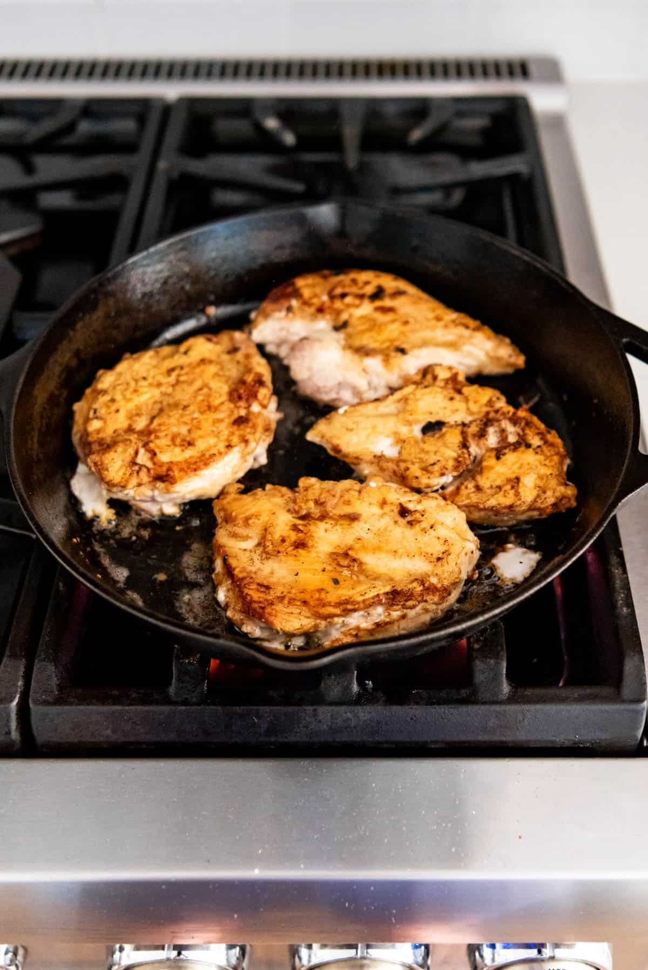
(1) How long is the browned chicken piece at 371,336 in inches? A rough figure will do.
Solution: ~6 inches
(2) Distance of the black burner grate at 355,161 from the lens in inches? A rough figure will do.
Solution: ~34 inches
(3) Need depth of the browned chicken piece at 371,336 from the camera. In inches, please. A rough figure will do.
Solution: ~30 inches
